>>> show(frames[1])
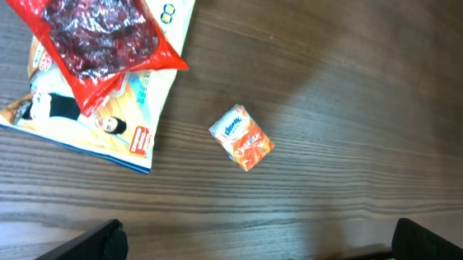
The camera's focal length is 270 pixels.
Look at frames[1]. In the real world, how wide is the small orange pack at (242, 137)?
5.1 centimeters
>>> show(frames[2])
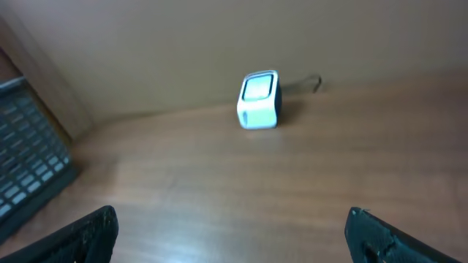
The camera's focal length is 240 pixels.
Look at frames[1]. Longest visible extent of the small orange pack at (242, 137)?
7.5 centimeters
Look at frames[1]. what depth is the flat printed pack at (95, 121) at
24.3 centimeters
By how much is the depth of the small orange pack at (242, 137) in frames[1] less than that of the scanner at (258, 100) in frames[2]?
19.7 centimeters
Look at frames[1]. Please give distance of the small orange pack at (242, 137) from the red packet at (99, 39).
17.7 centimeters
